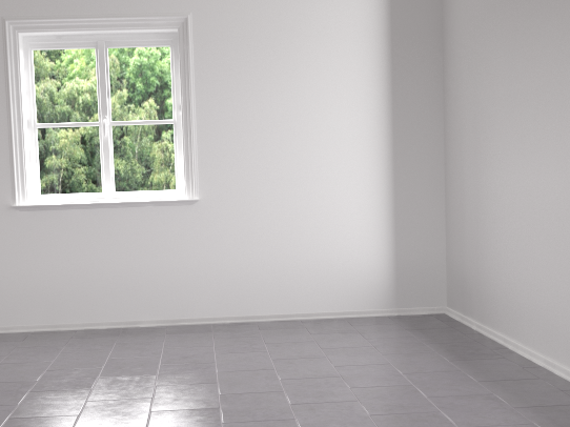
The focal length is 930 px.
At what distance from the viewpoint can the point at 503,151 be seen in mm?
5246

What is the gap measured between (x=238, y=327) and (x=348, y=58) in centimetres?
197

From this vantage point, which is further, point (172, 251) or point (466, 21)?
point (172, 251)

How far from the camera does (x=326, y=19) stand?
6.37m

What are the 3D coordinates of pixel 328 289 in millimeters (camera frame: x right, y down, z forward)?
(302, 529, 6444)

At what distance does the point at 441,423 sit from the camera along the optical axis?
12.0ft

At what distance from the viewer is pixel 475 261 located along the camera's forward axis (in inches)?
229

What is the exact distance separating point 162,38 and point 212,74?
18.2 inches

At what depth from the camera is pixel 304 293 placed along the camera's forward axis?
253 inches

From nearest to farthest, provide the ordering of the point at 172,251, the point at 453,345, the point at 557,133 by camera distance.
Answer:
the point at 557,133, the point at 453,345, the point at 172,251

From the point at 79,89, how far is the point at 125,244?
3.68ft

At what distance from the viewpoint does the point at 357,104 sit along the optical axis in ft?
21.1

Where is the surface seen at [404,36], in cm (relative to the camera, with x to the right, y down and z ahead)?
(81, -120, 643)

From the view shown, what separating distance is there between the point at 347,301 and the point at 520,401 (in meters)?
2.55

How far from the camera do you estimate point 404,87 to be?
21.1ft

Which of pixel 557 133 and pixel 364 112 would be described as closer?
pixel 557 133

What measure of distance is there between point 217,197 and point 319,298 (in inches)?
39.0

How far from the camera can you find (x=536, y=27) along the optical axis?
4.69 meters

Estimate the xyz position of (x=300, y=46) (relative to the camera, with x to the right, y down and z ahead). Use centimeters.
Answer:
(10, -112, 636)

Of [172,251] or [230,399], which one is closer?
[230,399]

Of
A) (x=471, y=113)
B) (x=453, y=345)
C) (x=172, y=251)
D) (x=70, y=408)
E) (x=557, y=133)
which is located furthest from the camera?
(x=172, y=251)

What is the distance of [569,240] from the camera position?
434 cm

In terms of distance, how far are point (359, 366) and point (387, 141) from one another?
211 cm
